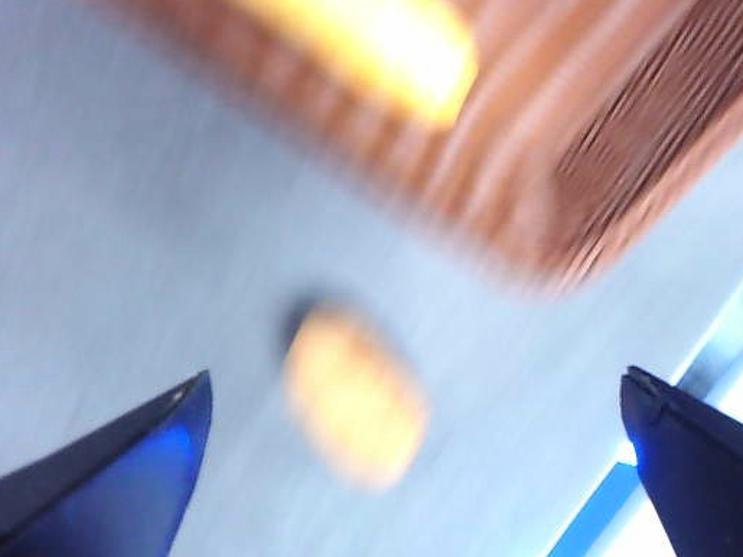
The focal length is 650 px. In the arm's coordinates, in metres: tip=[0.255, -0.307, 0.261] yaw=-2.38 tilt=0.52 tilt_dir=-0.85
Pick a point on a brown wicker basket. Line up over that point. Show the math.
Brown wicker basket: pixel (635, 35)
Spot straight below the gripper: (409, 373)
Gap right in the picture ~ 0.125 m
Gap up in the picture ~ 0.183 m
Picture right, in the arm's axes = (cos(yaw), sin(yaw)) = (cos(-2.38), sin(-2.38)) = (-0.724, -0.690)
Picture up, in the arm's axes = (-sin(yaw), cos(yaw)) = (0.690, -0.724)
Move = gap right * picture right + gap up * picture up = 0.125 * (-0.724, -0.690) + 0.183 * (0.690, -0.724) = (0.036, -0.219) m
Goal = tip + move = (0.255, -0.307) + (0.036, -0.219) = (0.291, -0.526) m
Length of the move = sqrt(0.036**2 + (-0.219)**2) = 0.222 m
Already lined up (within 0.02 m)? 0.222 >= 0.02, so no
